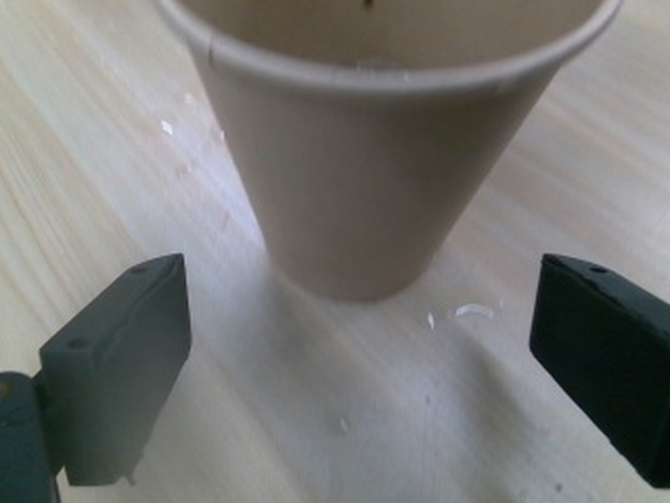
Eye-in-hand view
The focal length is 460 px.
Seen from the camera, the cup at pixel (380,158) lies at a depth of 6.9 centimetres.
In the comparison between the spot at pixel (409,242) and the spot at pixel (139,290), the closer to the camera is the spot at pixel (139,290).
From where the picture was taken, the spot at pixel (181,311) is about 9.1 centimetres away.
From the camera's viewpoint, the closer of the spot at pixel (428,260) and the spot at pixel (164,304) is the spot at pixel (164,304).
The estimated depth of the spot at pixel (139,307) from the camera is 7.3 centimetres.
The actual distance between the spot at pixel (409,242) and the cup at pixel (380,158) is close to 3.5 centimetres.
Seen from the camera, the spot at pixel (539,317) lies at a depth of 9.4 centimetres.
